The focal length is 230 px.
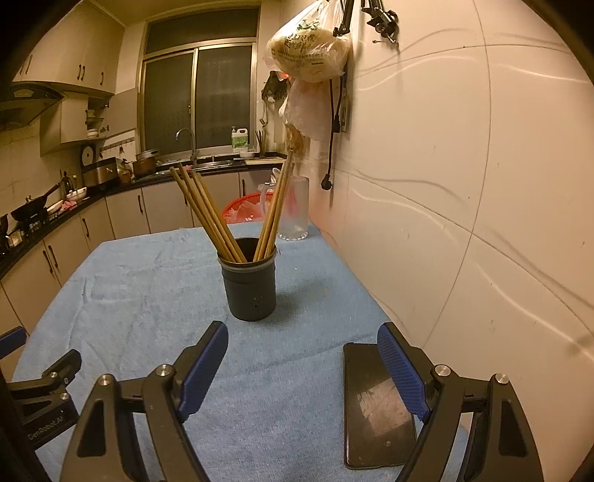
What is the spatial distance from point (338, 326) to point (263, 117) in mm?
1928

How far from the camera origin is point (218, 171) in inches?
54.35

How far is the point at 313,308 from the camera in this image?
35.5 centimetres

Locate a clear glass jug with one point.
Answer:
(294,207)

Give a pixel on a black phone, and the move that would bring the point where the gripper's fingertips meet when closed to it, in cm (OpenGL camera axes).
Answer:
(377,404), offset (8.1, -11.6, -7.2)

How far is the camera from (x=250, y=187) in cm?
148.5

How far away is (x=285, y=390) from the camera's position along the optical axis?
22.8cm

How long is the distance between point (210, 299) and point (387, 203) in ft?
1.35

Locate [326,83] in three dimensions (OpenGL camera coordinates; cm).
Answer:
(8.6, 59.4, -58.5)

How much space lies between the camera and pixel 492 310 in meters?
0.23

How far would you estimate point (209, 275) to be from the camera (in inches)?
16.59

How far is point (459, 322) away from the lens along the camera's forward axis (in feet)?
0.97

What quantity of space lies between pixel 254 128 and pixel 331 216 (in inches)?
58.57

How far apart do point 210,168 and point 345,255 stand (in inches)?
46.64

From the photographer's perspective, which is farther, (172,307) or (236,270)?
(172,307)

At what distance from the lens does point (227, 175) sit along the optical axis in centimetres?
140.7

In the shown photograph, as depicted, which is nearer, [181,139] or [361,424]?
[361,424]

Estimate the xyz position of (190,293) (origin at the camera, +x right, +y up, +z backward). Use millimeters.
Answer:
(-195, -56, -369)

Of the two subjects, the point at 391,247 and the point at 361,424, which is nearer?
the point at 361,424
